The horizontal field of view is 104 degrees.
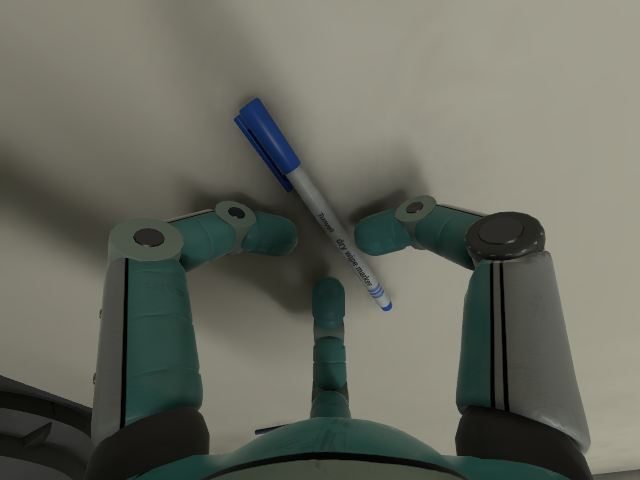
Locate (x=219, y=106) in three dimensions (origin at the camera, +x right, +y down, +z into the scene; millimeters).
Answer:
(-41, -55, 103)

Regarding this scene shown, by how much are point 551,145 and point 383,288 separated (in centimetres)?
10.9

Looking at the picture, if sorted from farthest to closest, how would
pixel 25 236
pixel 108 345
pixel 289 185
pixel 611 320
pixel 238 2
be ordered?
pixel 611 320 > pixel 25 236 > pixel 289 185 > pixel 238 2 > pixel 108 345

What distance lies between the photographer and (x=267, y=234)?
103 millimetres

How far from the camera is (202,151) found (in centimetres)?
11.4

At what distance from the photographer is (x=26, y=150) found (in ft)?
0.38

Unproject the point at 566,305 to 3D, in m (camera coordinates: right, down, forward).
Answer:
(0.169, 0.045, 0.172)

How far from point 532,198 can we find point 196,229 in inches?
6.06

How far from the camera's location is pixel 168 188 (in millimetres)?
125

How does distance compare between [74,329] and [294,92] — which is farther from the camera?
[74,329]

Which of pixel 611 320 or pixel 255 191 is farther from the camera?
pixel 611 320

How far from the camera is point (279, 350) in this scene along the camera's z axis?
0.685 feet

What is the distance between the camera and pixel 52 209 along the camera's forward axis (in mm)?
133

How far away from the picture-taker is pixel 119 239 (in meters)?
0.07

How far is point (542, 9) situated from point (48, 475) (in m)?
0.55

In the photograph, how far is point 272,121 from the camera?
10.0cm

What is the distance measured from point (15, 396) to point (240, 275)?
1.218 feet

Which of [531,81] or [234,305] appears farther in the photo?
[234,305]

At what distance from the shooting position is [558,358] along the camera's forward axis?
47mm

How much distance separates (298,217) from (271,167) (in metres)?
0.03

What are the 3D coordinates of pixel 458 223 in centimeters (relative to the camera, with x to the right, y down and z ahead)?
(4.4, -0.5, 8.0)

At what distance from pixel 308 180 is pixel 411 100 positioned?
0.05 metres

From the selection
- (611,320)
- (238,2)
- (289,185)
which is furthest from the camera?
(611,320)
